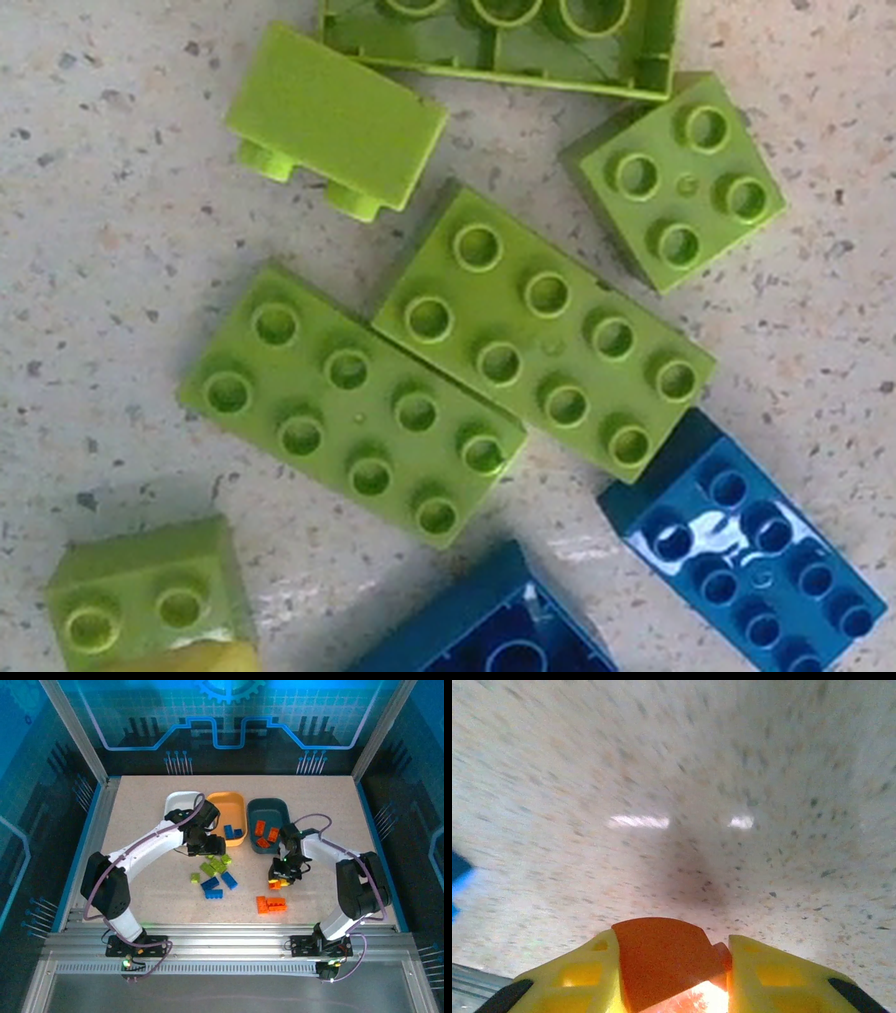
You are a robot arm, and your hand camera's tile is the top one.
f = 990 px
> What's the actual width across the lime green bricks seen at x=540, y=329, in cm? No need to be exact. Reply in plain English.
The true width of the lime green bricks seen at x=540, y=329 is 3 centimetres.
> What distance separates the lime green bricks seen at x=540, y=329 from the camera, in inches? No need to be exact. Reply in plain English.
In this image, the depth of the lime green bricks seen at x=540, y=329 is roughly 8 inches.
